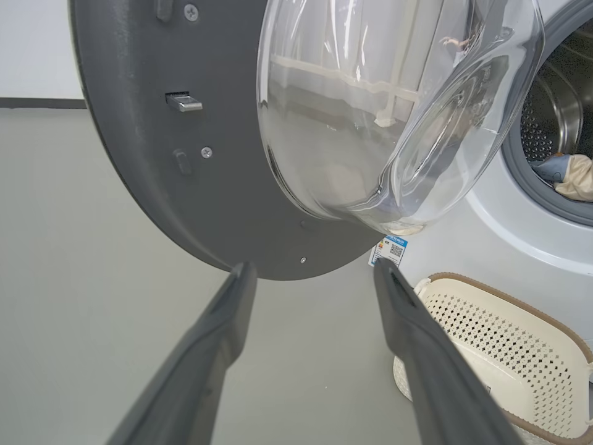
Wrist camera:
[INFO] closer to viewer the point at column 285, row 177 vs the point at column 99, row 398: point at column 285, row 177
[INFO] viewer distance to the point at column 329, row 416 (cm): 47.3
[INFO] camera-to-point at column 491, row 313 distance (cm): 53.8
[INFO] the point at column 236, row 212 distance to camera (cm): 22.9
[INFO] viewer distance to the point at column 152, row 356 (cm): 53.6
